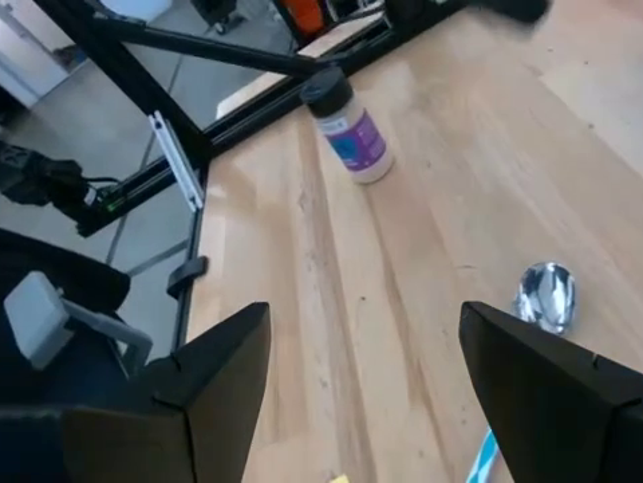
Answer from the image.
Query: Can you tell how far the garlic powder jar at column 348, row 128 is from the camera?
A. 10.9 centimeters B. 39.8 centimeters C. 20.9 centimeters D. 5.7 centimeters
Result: B
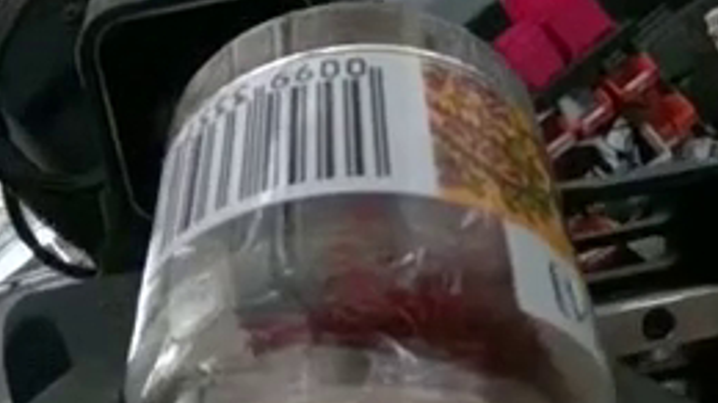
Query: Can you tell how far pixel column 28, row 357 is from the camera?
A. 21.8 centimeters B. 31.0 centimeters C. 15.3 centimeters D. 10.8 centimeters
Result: C
